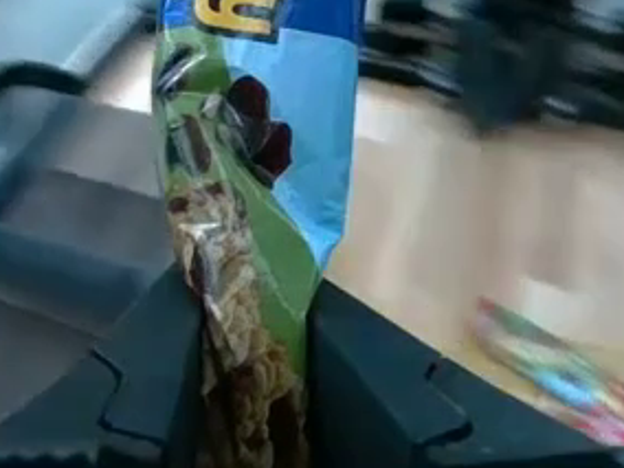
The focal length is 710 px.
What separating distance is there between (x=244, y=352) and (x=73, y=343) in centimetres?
43.7

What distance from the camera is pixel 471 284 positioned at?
56.2 cm

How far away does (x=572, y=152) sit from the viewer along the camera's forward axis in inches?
26.57

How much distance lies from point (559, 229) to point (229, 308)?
56.1 cm

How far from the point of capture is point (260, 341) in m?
0.09

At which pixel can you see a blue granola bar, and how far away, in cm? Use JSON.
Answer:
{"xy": [253, 67], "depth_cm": 9.2}

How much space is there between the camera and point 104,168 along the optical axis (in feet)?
2.00

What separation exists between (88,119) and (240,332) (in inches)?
24.13

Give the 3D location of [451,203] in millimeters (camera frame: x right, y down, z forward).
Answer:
(112, -27, 619)

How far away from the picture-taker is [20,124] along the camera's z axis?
1.967ft

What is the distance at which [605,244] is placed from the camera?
603 mm

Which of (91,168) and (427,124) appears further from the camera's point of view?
(427,124)

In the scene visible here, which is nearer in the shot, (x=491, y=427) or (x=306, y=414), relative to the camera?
(x=491, y=427)

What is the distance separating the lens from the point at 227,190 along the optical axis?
8.9cm

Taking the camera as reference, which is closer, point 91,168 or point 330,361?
point 330,361

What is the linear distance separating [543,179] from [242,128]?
59.5 cm

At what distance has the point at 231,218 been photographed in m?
0.09

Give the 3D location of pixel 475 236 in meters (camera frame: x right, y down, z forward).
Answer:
(0.126, 0.000, 0.596)
